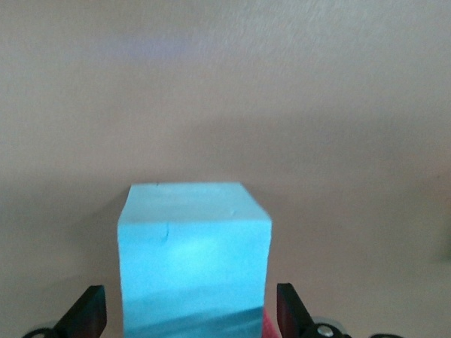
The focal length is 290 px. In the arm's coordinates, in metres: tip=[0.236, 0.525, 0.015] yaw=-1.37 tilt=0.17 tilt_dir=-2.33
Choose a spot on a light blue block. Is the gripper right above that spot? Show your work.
Light blue block: pixel (193, 240)
Going straight down, the gripper lands at: (192, 287)
Gap right in the image ≈ 0.000 m
Gap up in the image ≈ 0.047 m
Image right, in the arm's axes = (cos(yaw), sin(yaw)) = (cos(-1.37), sin(-1.37)) = (0.199, -0.980)
Image up, in the arm's axes = (-sin(yaw), cos(yaw)) = (0.980, 0.199)
Move = gap right × image right + gap up × image up = 0.000 × (0.199, -0.980) + 0.047 × (0.980, 0.199) = (0.046, 0.009) m
Goal = tip + move = (0.236, 0.525) + (0.046, 0.009) = (0.282, 0.534) m
Length of the move = √(0.046² + 0.009²) = 0.047 m
Lined up (within 0.02 m)? 0.047 ≥ 0.02, so no
